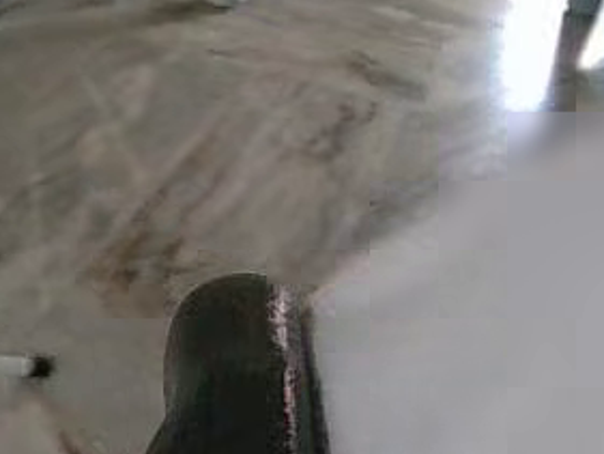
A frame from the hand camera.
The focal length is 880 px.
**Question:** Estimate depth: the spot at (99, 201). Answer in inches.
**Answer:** 51.1 in

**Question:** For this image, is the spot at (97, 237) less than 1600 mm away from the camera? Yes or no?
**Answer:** yes

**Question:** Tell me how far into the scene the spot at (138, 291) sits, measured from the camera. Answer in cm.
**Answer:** 116.0 cm

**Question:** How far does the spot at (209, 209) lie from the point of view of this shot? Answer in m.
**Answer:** 1.318 m

